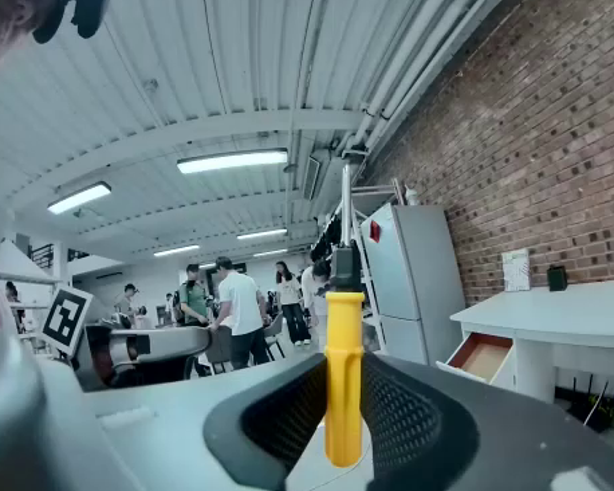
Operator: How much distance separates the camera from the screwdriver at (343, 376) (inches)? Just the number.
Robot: 3.6
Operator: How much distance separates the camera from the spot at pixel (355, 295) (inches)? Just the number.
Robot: 4.0
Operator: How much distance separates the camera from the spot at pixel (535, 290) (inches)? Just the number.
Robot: 27.4
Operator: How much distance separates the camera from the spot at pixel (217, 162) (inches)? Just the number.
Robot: 84.0
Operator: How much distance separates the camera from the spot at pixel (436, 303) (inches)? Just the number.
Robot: 48.5
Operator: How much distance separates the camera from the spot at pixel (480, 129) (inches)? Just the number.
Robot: 39.1
